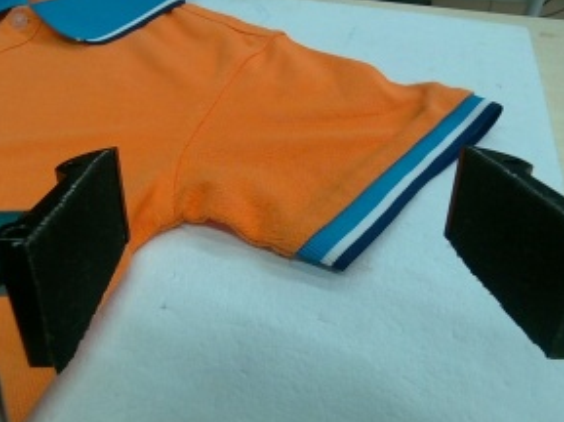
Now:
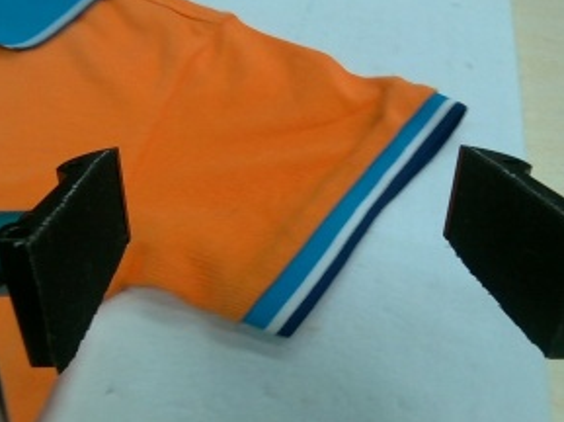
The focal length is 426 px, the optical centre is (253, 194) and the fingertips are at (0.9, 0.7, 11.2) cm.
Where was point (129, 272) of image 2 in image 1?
[191, 205]
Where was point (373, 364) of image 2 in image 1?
[426, 301]
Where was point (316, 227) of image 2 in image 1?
[366, 187]
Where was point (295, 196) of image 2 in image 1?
[345, 163]
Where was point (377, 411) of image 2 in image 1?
[432, 340]
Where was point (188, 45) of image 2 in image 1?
[242, 51]
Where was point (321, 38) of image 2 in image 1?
[362, 56]
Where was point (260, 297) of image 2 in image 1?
[317, 232]
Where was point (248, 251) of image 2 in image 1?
[304, 198]
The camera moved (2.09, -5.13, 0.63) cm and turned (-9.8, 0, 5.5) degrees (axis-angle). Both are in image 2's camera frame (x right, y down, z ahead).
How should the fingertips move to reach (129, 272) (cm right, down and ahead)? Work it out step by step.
Same point in image 1: (191, 205)
Lens distortion: small
Corrected for the turn = (191, 205) rotated by (9.8, 0, -5.5) degrees = (188, 138)
Disparity in y = 138 - 272 = -134 px
Pixels from centre = 138 - 194 = -56 px
Depth = (focal length * move down - pixels from centre * move ahead) / disparity = (426 * (-5.13) - (-56) * 0.63) / (-134) = (-2185.38 - (-35.28)) / (-134) = -2150.1 / (-134) = 16.0 cm
Right of the camera = (x - centre x) * depth / focal length = (129 - 253) * 16.0 / 426 = -4.7 cm
Down from the camera = (y - centre y) * depth / focal length = (272 - 194) * 16.0 / 426 = 2.9 cm
From the fingertips = (right, down, depth) - fingertips = (-4.7, 2.9, 16.0) - (0.9, 0.7, 11.2) = (-5.6, 2.2, 4.8) cm
Between the fingers? no
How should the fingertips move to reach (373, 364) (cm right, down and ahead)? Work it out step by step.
Same point in image 1: (426, 301)
Lens distortion: small
Corrected for the turn = (426, 301) rotated by (9.8, 0, -5.5) degrees = (428, 210)
Disparity in y = 210 - 364 = -154 px
Pixels from centre = 210 - 194 = 16 px
Depth = (focal length * move down - pixels from centre * move ahead) / disparity = (426 * (-5.13) - 16 * 0.63) / (-154) = (-2185.38 - 10.08) / (-154) = -2195.46 / (-154) = 14.3 cm
Right of the camera = (x - centre x) * depth / focal length = (373 - 253) * 14.3 / 426 = 4.0 cm
Down from the camera = (y - centre y) * depth / focal length = (364 - 194) * 14.3 / 426 = 5.7 cm
From the fingertips = (right, down, depth) - fingertips = (4.0, 5.7, 14.3) - (0.9, 0.7, 11.2) = (3.1, 5.0, 3.1) cm
Between the fingers? no
